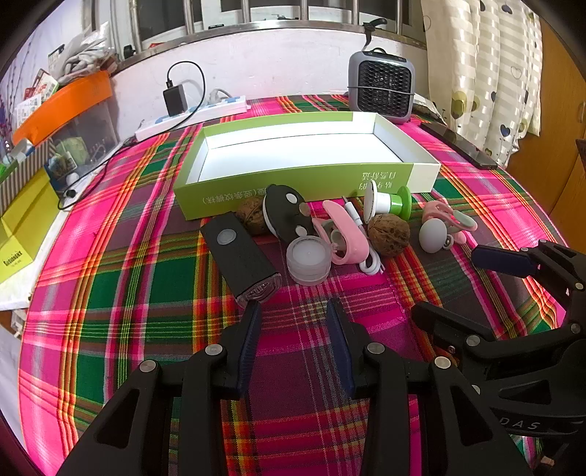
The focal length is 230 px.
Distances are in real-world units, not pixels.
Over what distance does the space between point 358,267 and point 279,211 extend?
0.064m

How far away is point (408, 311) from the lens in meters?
0.124

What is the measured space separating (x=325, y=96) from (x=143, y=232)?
0.527 metres

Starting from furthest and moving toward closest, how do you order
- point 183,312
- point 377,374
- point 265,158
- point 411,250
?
point 265,158, point 411,250, point 183,312, point 377,374

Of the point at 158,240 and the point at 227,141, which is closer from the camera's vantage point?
the point at 158,240

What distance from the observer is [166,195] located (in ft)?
0.703

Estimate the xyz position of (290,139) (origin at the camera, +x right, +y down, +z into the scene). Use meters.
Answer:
(-0.002, -0.145, 0.273)

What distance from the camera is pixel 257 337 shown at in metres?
0.100

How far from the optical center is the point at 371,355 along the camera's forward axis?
0.073 m

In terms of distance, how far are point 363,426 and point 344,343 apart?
54 mm

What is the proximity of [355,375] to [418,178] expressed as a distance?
0.612 ft

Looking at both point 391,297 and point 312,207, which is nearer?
point 391,297

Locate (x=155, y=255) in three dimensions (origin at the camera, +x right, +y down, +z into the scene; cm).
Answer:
(-11.3, 0.5, 16.1)

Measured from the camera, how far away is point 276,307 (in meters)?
0.131

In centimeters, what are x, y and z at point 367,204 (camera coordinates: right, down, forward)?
(5.5, -3.2, 15.6)

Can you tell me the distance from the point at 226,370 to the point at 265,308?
63 mm

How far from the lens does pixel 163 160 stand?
0.274 m

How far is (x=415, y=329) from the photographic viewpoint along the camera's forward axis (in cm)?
11.5

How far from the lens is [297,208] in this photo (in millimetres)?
157

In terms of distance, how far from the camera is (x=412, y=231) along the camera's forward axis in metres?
0.166

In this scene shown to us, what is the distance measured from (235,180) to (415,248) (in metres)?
0.147

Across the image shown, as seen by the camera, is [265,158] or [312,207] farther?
[265,158]

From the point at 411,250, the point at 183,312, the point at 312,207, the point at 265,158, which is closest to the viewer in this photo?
the point at 183,312
